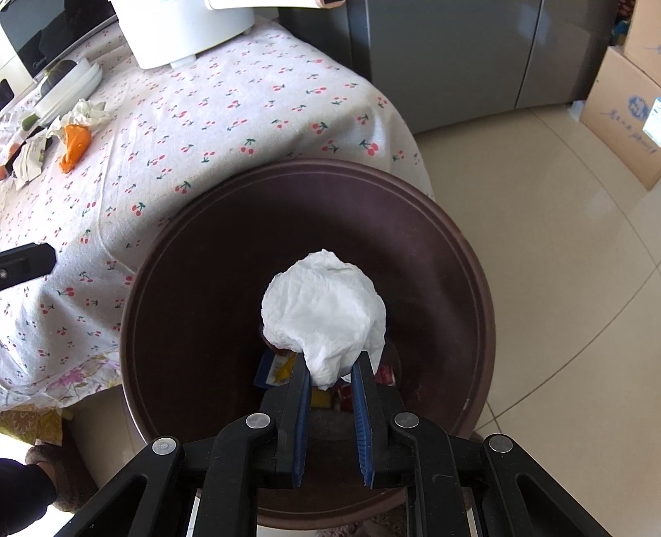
From the viewpoint of this photo, the brown bin at (475,285) is 17.3 cm away.
Going straight from the crumpled white tissue at (324,318) to the brown bin at (475,285) covers 10.7 cm.
Comparing pixel (497,97) with the crumpled white tissue at (324,318), the nearer to the camera is the crumpled white tissue at (324,318).
